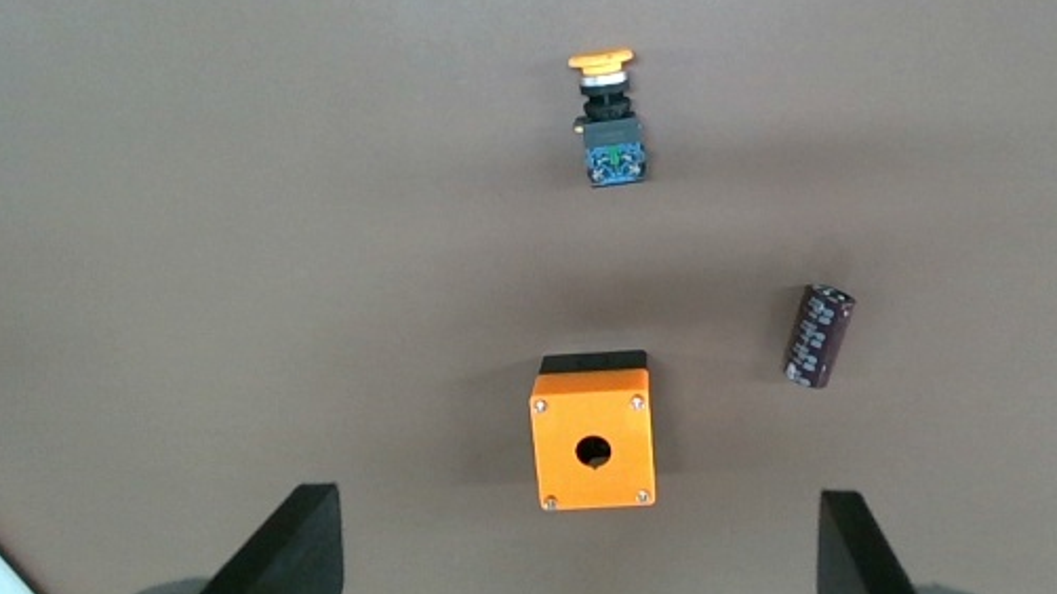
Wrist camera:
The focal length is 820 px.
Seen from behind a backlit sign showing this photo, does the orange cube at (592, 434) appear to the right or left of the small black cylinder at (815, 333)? Right
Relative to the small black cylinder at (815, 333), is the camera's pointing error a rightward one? No
